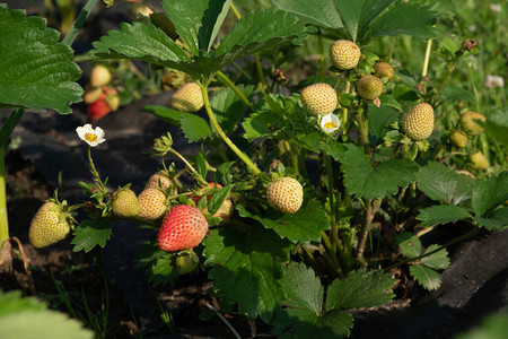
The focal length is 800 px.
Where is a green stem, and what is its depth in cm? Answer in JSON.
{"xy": [224, 135], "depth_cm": 56.0}
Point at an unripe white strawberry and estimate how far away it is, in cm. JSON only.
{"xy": [49, 226], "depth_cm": 55.5}
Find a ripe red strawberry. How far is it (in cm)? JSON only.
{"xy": [182, 228], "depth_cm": 52.0}
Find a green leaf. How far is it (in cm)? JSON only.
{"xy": [143, 46], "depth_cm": 55.1}
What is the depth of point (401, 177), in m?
0.54
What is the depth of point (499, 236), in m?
0.63
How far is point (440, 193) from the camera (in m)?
0.64
